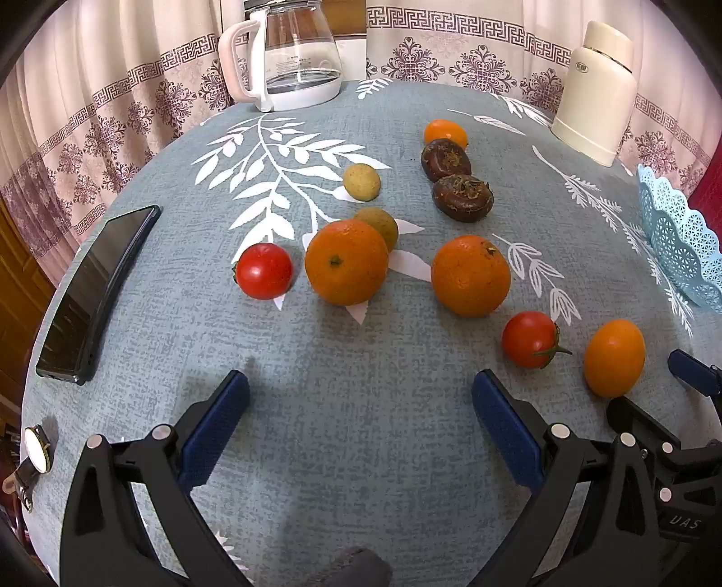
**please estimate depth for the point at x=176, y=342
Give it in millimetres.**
It's about 122mm away.

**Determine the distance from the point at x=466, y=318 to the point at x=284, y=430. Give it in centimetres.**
About 10cm apart.

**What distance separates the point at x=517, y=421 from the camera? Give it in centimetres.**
That's 7cm.

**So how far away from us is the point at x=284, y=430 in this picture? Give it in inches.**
That's 4in.

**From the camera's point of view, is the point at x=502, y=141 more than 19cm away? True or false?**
True.

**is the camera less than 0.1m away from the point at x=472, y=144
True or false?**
False.

